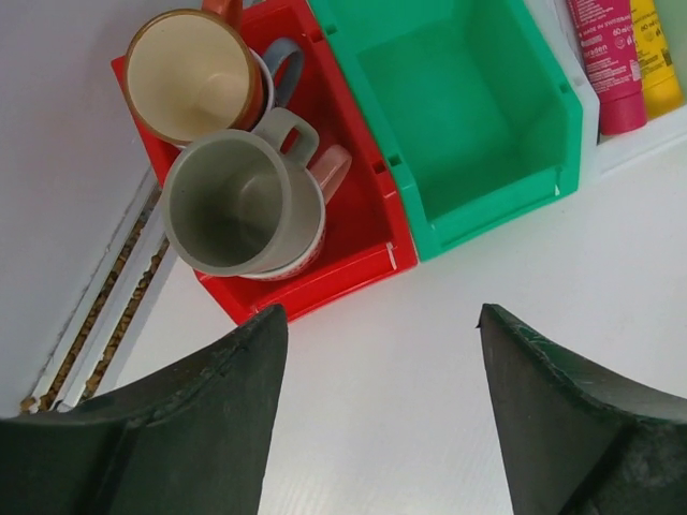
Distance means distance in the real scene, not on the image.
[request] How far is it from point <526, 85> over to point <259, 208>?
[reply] About 18.9 centimetres
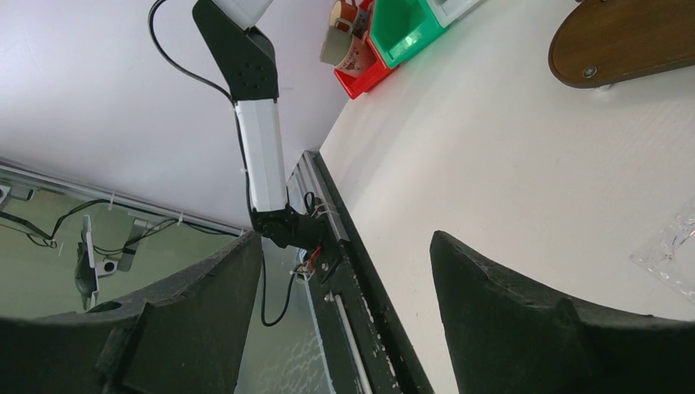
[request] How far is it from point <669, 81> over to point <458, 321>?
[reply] About 30.9 centimetres
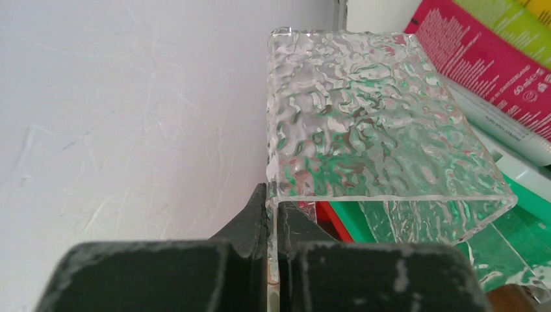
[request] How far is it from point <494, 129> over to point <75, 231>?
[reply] About 37.8 centimetres
